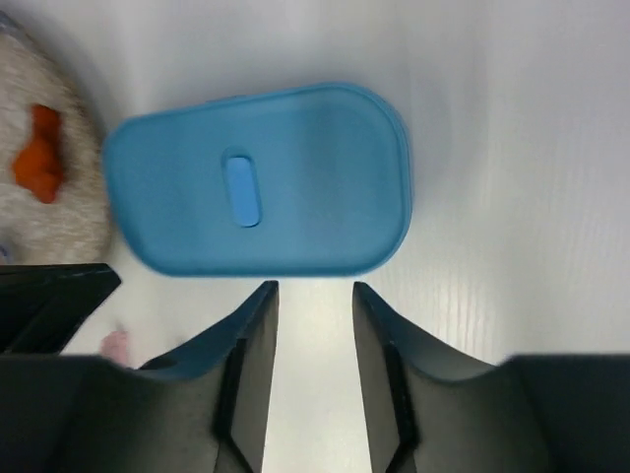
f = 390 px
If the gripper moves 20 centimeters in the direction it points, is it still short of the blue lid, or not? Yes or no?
no
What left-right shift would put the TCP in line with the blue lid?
1.7 centimeters to the left
